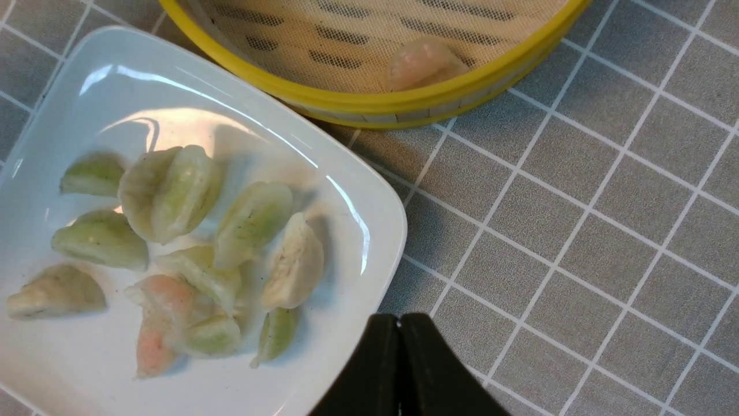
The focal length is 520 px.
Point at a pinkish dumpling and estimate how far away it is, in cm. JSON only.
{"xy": [425, 60], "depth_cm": 28.6}
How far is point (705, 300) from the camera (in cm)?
31.2
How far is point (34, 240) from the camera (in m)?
0.345
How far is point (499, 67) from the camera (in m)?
0.258
